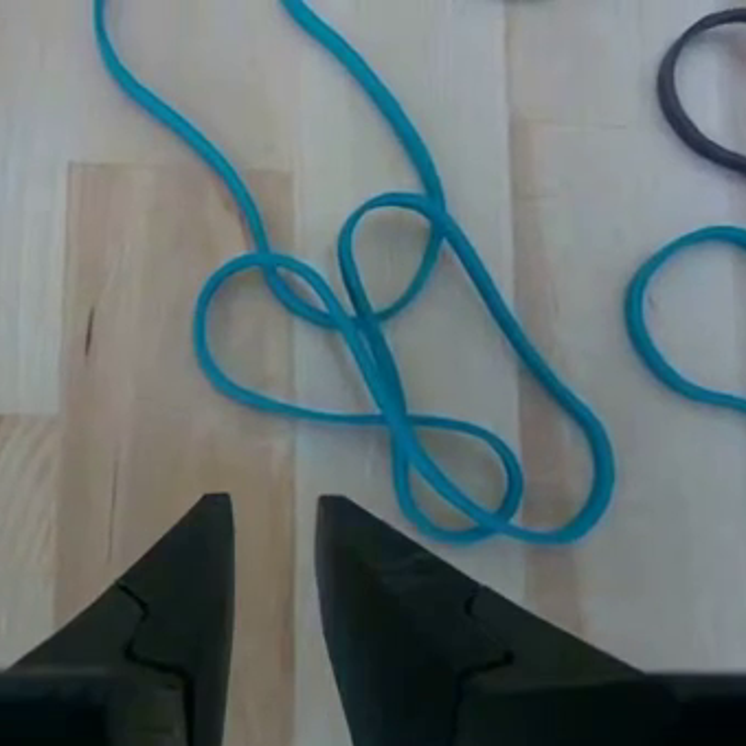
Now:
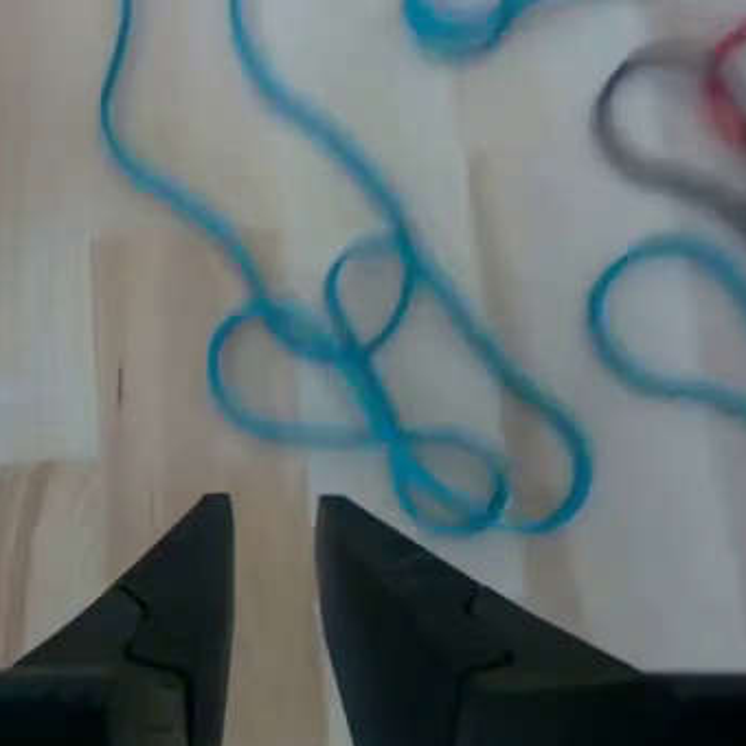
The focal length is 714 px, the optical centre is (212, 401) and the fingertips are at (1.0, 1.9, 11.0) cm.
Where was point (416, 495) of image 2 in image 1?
[418, 486]
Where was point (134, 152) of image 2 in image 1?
[132, 66]
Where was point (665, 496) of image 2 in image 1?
[688, 514]
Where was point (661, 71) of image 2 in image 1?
[736, 36]
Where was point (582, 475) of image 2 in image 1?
[602, 482]
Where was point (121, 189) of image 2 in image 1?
[112, 108]
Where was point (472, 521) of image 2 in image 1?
[479, 521]
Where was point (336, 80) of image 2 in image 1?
[372, 6]
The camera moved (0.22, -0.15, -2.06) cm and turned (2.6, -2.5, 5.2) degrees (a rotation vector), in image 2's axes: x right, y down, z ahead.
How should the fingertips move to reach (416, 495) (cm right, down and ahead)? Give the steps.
Same point in image 1: (418, 486)
Lens distortion: small
Without the rotation = (418, 486) rotated by (-2.6, 2.5, -5.2) degrees = (462, 500)
Shift in x = 462 - 416 = 46 px
Pixels from centre = 462 - 212 = 250 px
Depth = (focal length * move right - pixels from centre * move ahead) / shift = (714 * 0.22 - 250 * (-2.06)) / 46 = (157.08 - (-515)) / 46 = 672.08 / 46 = 14.6 cm
Right of the camera = (x - centre x) * depth / focal length = (416 - 212) * 14.6 / 714 = 4.2 cm
Down from the camera = (y - centre y) * depth / focal length = (495 - 401) * 14.6 / 714 = 1.9 cm
Offset = (right, down, depth) - fingertips = (4.2, 1.9, 14.6) - (1.0, 1.9, 11.0) = (3.2, 0.0, 3.6) cm
Is that point where the fingertips would close? no
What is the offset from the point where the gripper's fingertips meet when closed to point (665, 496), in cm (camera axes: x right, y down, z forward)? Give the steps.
Same point in image 1: (688, 514)
Lens distortion: small
Without the rotation = (688, 514) rotated by (-2.6, 2.5, -5.2) degrees = (748, 505)
Shift in x = 748 - 665 = 83 px
Pixels from centre = 748 - 212 = 536 px
Depth = (focal length * move right - pixels from centre * move ahead) / shift = (714 * 0.22 - 536 * (-2.06)) / 83 = (157.08 - (-1104.16)) / 83 = 1261.24 / 83 = 15.2 cm
Right of the camera: about 9.8 cm
Down from the camera: about 2.1 cm
Offset = (right, down, depth) - fingertips = (9.8, 2.1, 15.2) - (1.0, 1.9, 11.0) = (8.8, 0.2, 4.2) cm
Is that point where the fingertips would close? no
